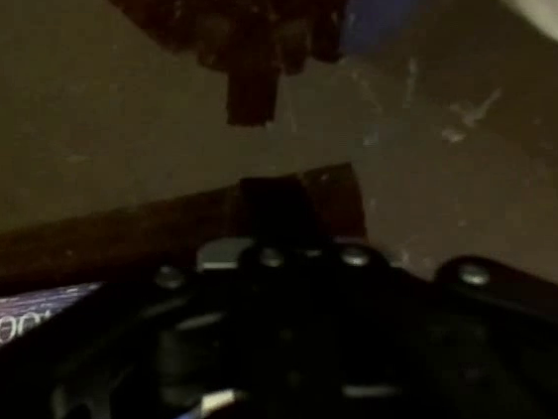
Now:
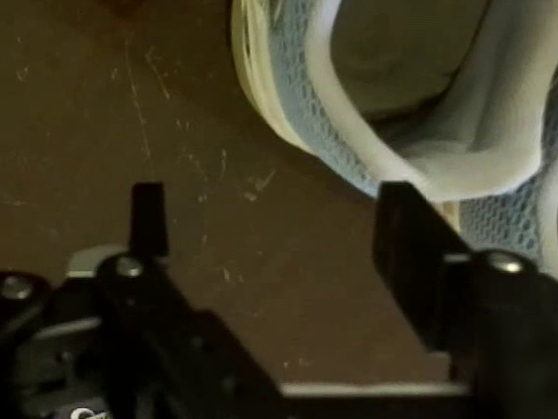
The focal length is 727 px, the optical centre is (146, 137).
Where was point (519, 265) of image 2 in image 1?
on the gripper
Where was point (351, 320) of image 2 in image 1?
out of view
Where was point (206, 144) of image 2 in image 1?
[383, 62]
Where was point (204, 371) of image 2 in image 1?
on the gripper
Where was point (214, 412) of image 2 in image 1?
on the gripper
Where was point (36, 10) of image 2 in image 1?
out of view
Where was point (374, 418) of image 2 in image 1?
on the gripper
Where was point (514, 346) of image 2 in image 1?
on the gripper
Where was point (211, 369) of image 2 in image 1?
on the gripper
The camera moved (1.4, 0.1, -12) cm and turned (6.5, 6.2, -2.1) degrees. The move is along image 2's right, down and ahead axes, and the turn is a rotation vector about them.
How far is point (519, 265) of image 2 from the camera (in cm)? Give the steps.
In image 1: it moves with the camera, so can't triangulate
Depth by eye ≈ 12.5 cm
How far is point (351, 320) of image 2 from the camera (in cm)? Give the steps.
In image 1: out of view, so can't triangulate
Depth by eye ≈ 34.7 cm
